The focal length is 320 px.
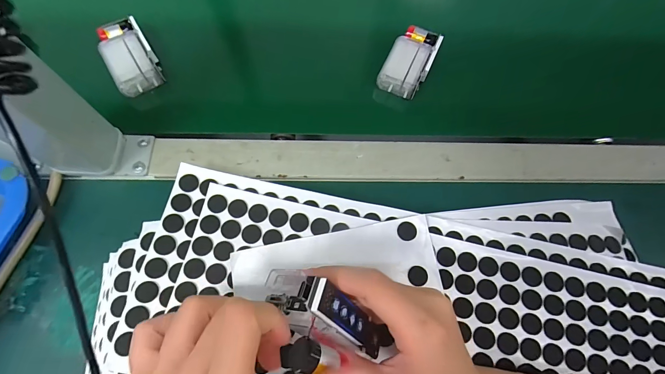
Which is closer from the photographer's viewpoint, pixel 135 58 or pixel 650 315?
pixel 650 315

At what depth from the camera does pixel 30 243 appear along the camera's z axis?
0.829 ft

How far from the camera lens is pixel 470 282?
0.241 meters

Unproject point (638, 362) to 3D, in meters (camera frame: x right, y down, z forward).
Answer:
(0.223, 0.128, 0.232)

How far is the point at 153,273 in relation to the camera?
23.0 centimetres

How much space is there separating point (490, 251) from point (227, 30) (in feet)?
2.406

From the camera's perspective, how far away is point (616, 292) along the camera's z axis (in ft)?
0.802

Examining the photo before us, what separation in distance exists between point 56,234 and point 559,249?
0.407 meters

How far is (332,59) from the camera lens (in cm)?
83.2

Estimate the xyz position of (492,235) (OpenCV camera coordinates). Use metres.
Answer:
(0.129, 0.039, 0.256)

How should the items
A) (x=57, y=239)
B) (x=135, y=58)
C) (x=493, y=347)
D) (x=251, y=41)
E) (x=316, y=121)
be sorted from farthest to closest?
(x=316, y=121)
(x=251, y=41)
(x=135, y=58)
(x=57, y=239)
(x=493, y=347)

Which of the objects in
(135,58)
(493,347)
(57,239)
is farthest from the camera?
(135,58)

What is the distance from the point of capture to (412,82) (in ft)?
1.010

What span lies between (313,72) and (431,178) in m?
0.627

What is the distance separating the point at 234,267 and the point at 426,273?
0.141 meters

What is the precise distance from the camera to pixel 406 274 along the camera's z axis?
0.234 metres

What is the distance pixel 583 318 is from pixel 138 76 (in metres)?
0.422

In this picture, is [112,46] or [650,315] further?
[112,46]

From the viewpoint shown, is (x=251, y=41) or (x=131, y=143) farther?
(x=251, y=41)

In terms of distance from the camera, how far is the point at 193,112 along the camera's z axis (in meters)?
0.767

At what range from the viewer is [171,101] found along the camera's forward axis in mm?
742

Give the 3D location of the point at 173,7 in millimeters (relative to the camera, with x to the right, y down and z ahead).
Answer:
(-349, -392, 695)

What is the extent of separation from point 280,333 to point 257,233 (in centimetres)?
10.1
